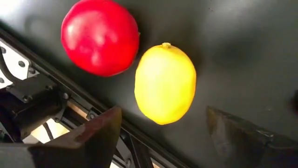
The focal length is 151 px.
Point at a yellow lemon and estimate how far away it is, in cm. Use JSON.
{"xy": [165, 84], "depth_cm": 12.3}
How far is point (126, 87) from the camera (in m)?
0.198
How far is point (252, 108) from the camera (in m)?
0.166
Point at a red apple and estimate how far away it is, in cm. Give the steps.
Location: (100, 37)
Edge pixels: (61, 38), (139, 38)
Apparent span = 139 - 61 = 78 px
True span ≈ 6.6 cm
Distance from the camera = focal length * true span / apparent span = 151 * 6.6 / 78 = 12.8 cm
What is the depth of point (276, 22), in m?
0.130
